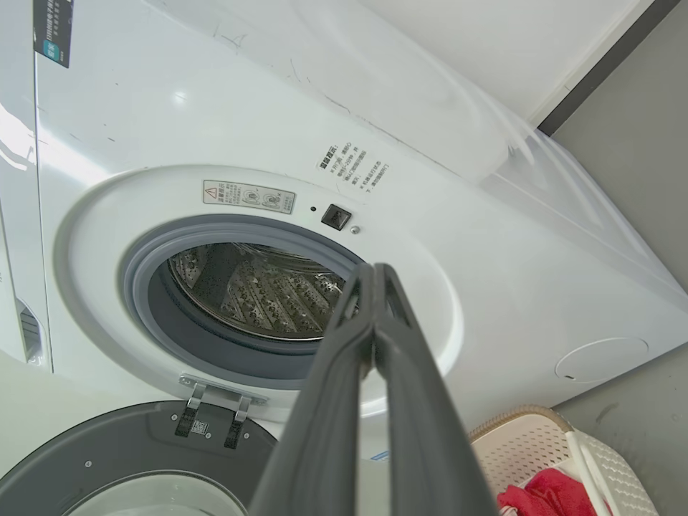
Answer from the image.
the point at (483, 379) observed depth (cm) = 48.3
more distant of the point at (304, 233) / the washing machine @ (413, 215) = point at (304, 233)
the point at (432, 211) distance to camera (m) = 0.298
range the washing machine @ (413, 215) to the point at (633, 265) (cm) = 28.6
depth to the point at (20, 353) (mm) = 544
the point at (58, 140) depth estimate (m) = 0.289
